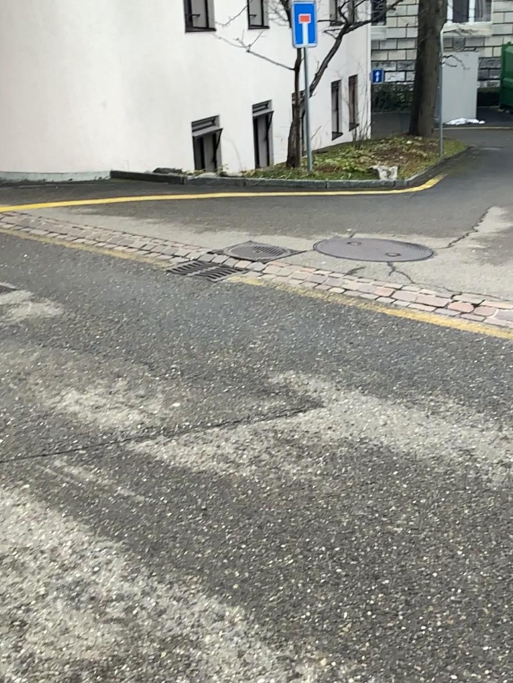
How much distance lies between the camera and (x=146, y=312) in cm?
497

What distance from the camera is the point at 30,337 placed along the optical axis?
4582mm

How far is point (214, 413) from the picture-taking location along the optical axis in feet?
12.3

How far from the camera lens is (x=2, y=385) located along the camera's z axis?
13.1 feet

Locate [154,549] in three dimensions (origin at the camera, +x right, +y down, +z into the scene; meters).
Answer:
(-0.33, 0.67, 2.81)

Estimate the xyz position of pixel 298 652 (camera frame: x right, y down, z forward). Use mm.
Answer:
(115, 842, 2355)

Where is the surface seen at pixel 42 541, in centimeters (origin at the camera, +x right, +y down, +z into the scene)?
(-70, 65, 286)

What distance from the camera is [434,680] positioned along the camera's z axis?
7.40ft

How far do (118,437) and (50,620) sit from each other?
113 cm

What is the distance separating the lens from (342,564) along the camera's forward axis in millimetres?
2722

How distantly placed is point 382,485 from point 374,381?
0.94 meters

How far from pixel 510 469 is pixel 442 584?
2.61 ft

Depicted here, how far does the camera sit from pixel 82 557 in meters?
2.78

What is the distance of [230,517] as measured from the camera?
9.81 feet

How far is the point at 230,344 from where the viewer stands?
450 cm
